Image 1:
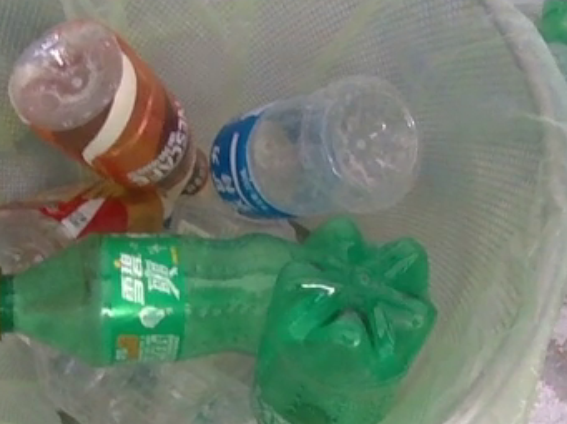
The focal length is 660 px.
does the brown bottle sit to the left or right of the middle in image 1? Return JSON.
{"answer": "left"}
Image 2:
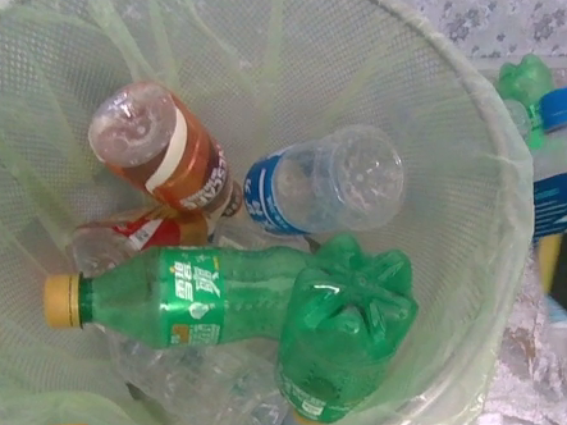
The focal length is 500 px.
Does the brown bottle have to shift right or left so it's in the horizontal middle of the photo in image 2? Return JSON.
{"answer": "right"}
